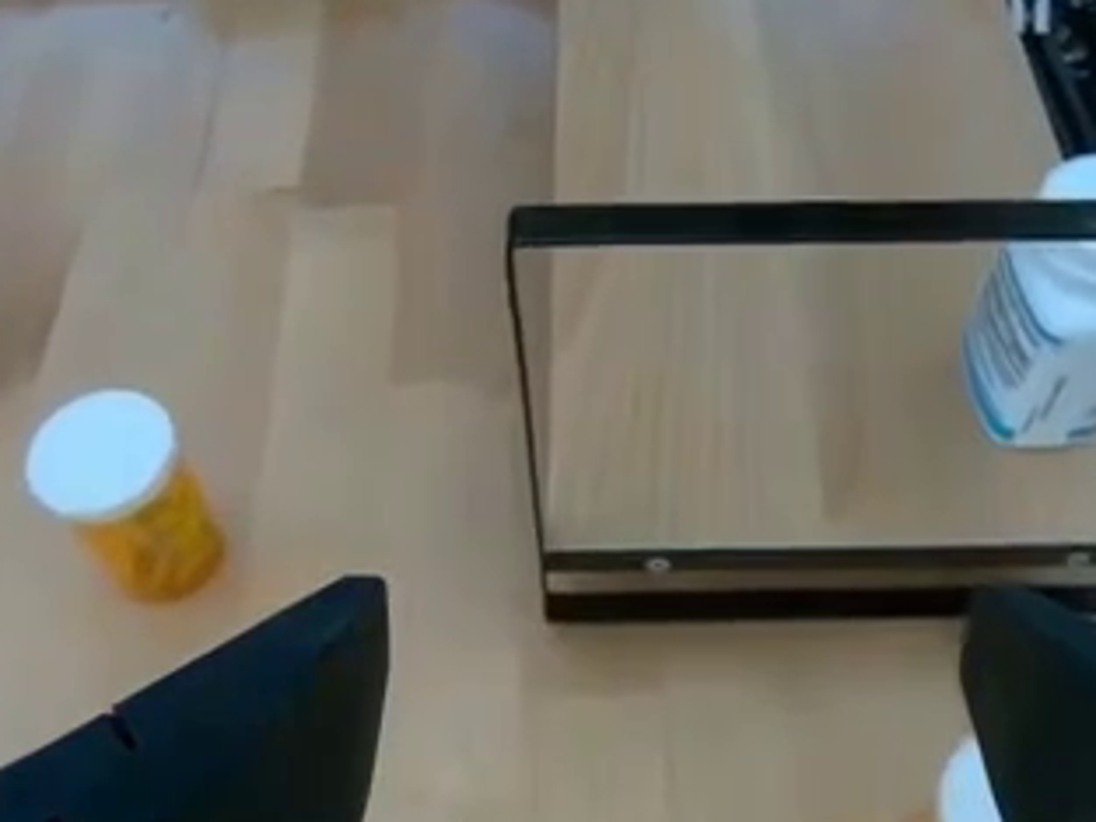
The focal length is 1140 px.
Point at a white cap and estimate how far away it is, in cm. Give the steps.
Position in the image: (103, 445)
Endpoints: (29, 456), (173, 456)
Size in the image = 173 - 29 = 144 px
Real size ≈ 4.5 cm
Distance from the camera = focal length × real size / size in the image = 1140 × 4.5 / 144 = 35.6 cm
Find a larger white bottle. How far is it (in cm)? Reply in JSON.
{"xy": [1069, 313], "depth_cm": 31.4}
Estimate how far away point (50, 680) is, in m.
0.373
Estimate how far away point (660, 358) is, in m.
0.388
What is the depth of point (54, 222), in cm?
49.7
